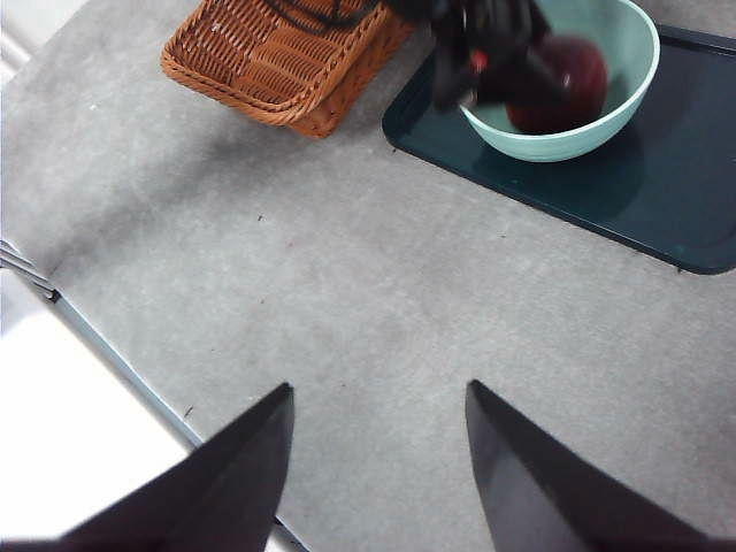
Q: depth of the bare grey table at 344,299
Write numbers in words.
A: Three hundred sixty-three millimetres.
Q: How far away from the viewer does the surface at 706,370 sit? Write numbers in words.
A: Two hundred seventy-four millimetres.
Q: depth from camera for the surface at 247,326
Write numbers in words.
A: Three hundred eighty millimetres.
Q: The surface at 248,378 and the surface at 185,201: which of them is farther from the lens?
A: The surface at 185,201.
Q: How far back from the surface at 454,408 is the surface at 199,186 along the optical axis? Write numbers in words.
A: One hundred fifty-six millimetres.
Q: For the log: distance between the bare grey table at 344,299 and the surface at 706,370? Write numbers in words.
A: Two hundred eighteen millimetres.
Q: The surface at 362,246 — depth? Write numbers in words.
A: Three hundred seventy-seven millimetres.
Q: Give me the direct distance from the surface at 199,186 to the surface at 185,201. Write numbers in words.
A: Eighteen millimetres.
